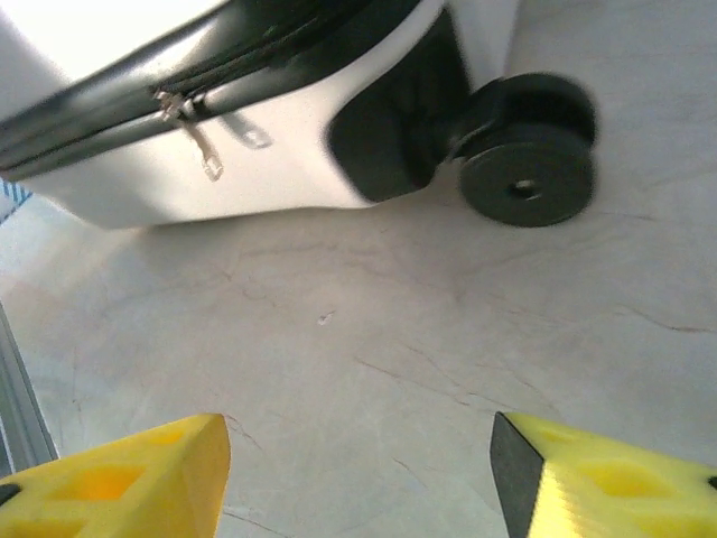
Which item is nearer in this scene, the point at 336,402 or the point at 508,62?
the point at 336,402

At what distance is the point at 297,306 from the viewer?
0.827ft

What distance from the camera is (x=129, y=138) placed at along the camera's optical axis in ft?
0.74

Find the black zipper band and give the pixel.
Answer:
(101, 108)

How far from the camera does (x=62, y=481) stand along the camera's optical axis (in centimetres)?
6.5

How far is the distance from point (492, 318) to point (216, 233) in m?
0.21

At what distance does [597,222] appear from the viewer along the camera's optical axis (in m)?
0.20

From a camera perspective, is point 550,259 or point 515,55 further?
point 515,55

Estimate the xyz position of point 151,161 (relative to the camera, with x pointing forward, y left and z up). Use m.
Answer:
(0.243, 0.112, 0.060)

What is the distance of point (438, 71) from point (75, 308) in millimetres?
336

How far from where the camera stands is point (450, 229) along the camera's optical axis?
0.23 metres

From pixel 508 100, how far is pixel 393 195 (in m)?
0.07

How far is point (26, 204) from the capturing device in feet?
1.80

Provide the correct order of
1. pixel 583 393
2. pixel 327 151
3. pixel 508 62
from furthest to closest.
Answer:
pixel 508 62 → pixel 327 151 → pixel 583 393

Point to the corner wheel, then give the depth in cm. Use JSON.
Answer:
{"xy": [527, 167], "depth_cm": 18.2}

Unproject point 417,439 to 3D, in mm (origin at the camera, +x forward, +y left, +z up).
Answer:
(182, -27, -70)

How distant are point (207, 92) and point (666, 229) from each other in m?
0.20

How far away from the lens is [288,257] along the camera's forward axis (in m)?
0.28

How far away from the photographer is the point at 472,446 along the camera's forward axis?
17.1 centimetres
